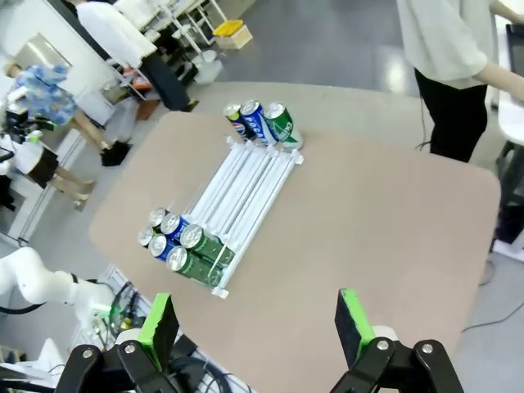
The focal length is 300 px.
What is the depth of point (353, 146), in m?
0.672
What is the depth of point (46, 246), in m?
3.062
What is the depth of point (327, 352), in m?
0.489
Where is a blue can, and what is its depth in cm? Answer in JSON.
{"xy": [251, 110], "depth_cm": 69.2}
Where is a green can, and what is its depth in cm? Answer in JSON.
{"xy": [277, 115], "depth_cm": 64.8}
